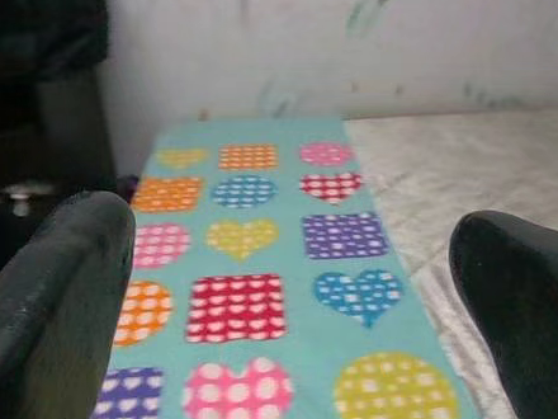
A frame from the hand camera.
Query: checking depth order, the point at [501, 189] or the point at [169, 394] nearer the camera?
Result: The point at [169, 394]
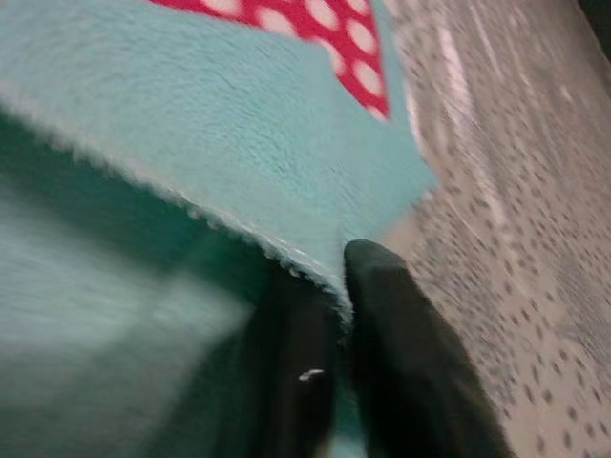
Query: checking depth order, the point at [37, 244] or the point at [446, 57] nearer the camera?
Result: The point at [37, 244]
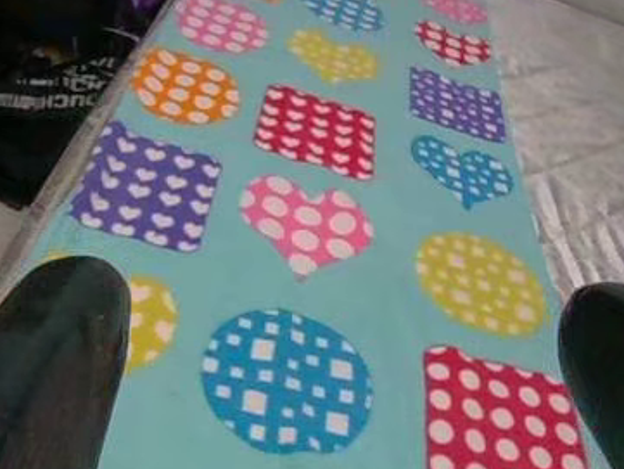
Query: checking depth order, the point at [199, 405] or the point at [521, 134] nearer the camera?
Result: The point at [199, 405]
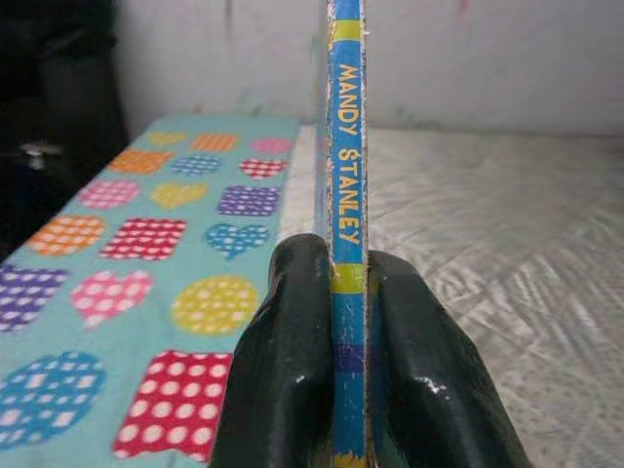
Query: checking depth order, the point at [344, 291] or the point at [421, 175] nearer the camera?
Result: The point at [344, 291]
